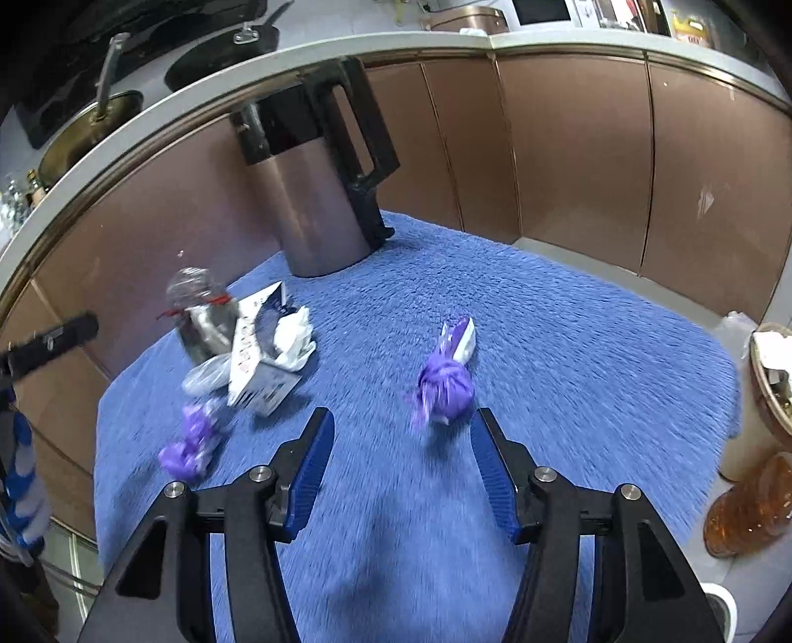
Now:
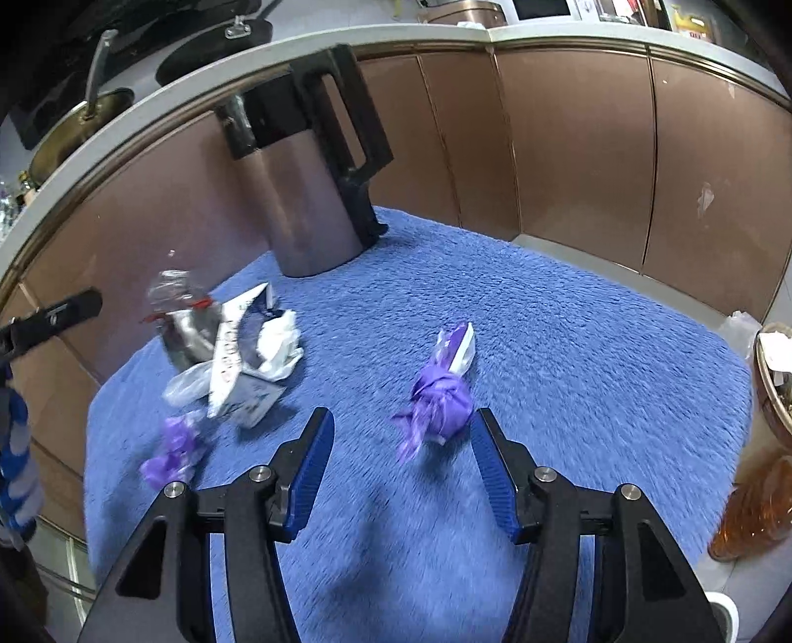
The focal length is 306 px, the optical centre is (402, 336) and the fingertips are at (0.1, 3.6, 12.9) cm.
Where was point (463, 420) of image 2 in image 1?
[464, 404]
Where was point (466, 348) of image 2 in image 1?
[467, 340]
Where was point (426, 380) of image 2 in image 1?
[431, 367]
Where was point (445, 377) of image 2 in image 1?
[449, 364]
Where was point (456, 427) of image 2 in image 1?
[458, 409]
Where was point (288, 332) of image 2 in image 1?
[302, 327]
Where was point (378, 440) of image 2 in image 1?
[388, 424]
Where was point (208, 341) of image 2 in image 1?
[224, 336]
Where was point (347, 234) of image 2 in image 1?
[355, 237]
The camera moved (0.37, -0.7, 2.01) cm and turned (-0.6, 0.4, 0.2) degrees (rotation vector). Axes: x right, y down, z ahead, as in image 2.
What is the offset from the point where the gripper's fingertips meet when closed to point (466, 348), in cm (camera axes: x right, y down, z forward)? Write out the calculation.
In image 1: (467, 340)
Lens distortion: small
With the camera's turn undone = (467, 340) rotated by (0.6, -0.4, -0.2) degrees = (465, 337)
Shift in y = 337 - 348 = -11 px
Pixels from centre = 337 - 336 = 1 px
Depth = (focal length × move down - pixels from centre × move ahead) / shift = (306 × (-0.7) - 1 × 2.01) / (-11) = (-214.2 - 2.01) / (-11) = -216.21 / (-11) = 19.7 cm
Right of the camera = (x - centre x) × depth / focal length = (466 - 402) × 19.7 / 306 = 4.1 cm
Down from the camera = (y - centre y) × depth / focal length = (348 - 336) × 19.7 / 306 = 0.8 cm
Offset = (right, down, depth) - fingertips = (4.1, 0.8, 19.7) - (0.1, 3.6, 12.9) = (4.0, -2.8, 6.8) cm
Between the fingers? no
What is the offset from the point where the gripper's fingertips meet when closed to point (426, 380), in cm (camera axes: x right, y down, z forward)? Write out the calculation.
In image 1: (431, 367)
Lens distortion: small
With the camera's turn undone = (431, 367) rotated by (0.6, -0.4, -0.2) degrees = (429, 364)
Shift in y = 364 - 380 = -16 px
Pixels from centre = 364 - 336 = 28 px
Depth = (focal length × move down - pixels from centre × move ahead) / shift = (306 × (-0.7) - 28 × 2.01) / (-16) = (-214.2 - 56.28) / (-16) = -270.48 / (-16) = 16.9 cm
Right of the camera = (x - centre x) × depth / focal length = (426 - 402) × 16.9 / 306 = 1.3 cm
Down from the camera = (y - centre y) × depth / focal length = (380 - 336) × 16.9 / 306 = 2.4 cm
Offset = (right, down, depth) - fingertips = (1.3, 2.4, 16.9) - (0.1, 3.6, 12.9) = (1.2, -1.2, 4.0) cm
Between the fingers? no
